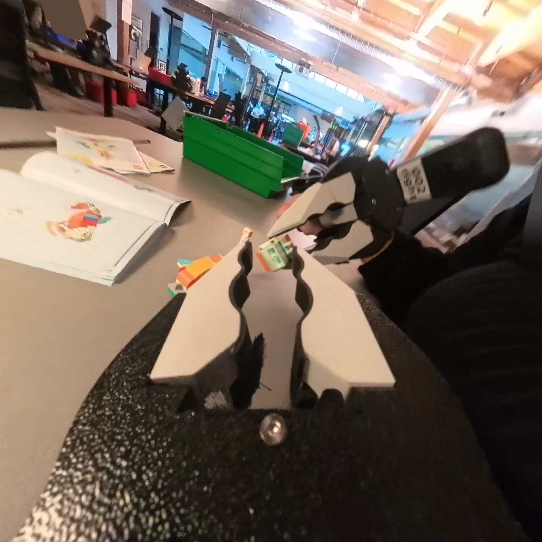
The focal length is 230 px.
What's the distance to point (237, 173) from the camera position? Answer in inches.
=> 22 in.
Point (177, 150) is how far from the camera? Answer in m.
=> 0.64 m.
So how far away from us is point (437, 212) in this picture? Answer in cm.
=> 78 cm.
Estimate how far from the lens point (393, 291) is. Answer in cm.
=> 34 cm.
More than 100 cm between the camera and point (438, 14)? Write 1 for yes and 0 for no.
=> 1
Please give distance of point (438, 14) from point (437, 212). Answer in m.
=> 4.97 m.
